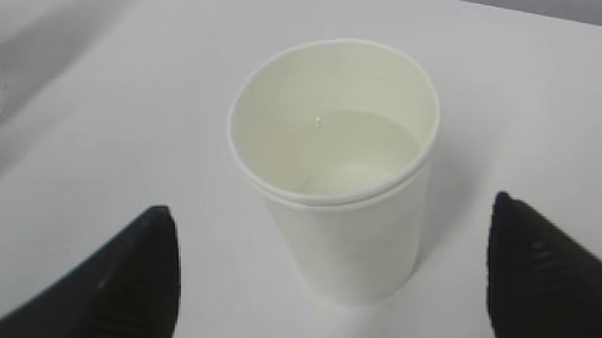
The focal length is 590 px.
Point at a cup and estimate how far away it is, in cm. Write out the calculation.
Pixel: (333, 124)
Edges: (306, 283), (348, 40)
Apparent size = sqrt((348 - 306)**2 + (283 - 40)**2) = 247 px
Physical size ~ 10.3 cm
Depth = focal length * physical size / apparent size = 590 * 10.3 / 247 = 24.6 cm
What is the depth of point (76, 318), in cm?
7.8
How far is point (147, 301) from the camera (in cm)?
10.2
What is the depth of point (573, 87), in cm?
31.7
